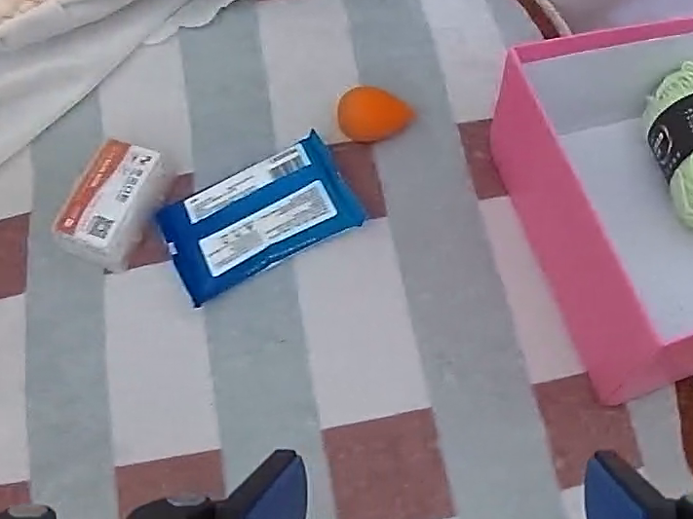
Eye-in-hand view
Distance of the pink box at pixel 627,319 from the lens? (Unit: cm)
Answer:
36.3cm.
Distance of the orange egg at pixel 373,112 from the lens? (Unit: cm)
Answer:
49.0cm.
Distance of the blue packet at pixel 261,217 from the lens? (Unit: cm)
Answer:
46.2cm.
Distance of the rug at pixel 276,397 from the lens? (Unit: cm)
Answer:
43.5cm.
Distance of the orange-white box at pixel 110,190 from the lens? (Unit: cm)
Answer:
45.6cm.
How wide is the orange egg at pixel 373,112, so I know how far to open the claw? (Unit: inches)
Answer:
1.9in.
